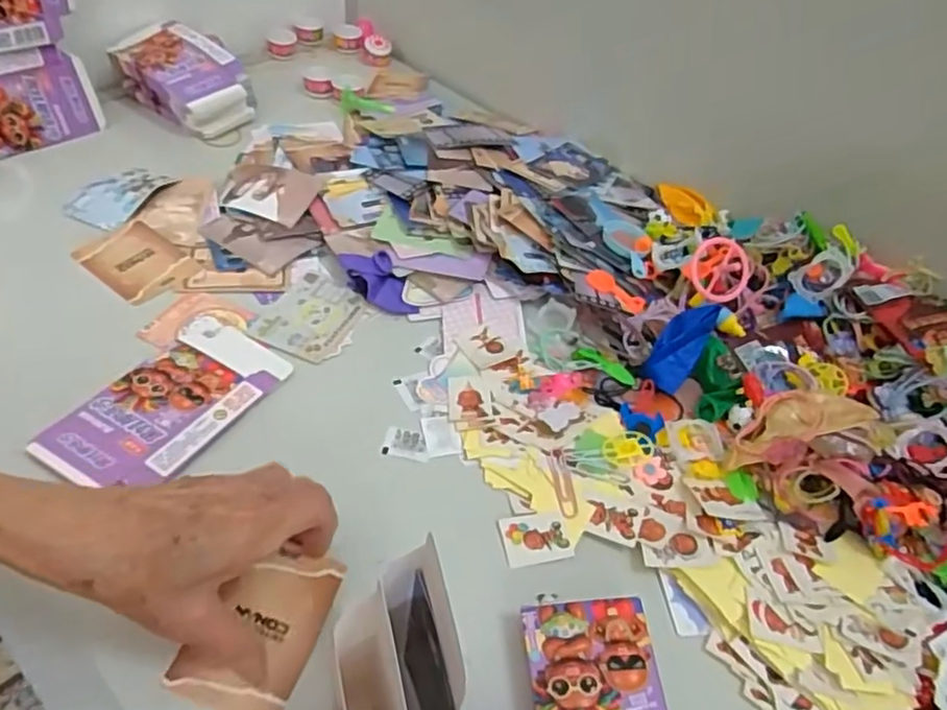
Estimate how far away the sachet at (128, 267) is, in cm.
54.7
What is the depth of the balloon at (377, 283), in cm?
54.6
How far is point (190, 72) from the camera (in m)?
0.675
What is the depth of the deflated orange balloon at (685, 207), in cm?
66.8
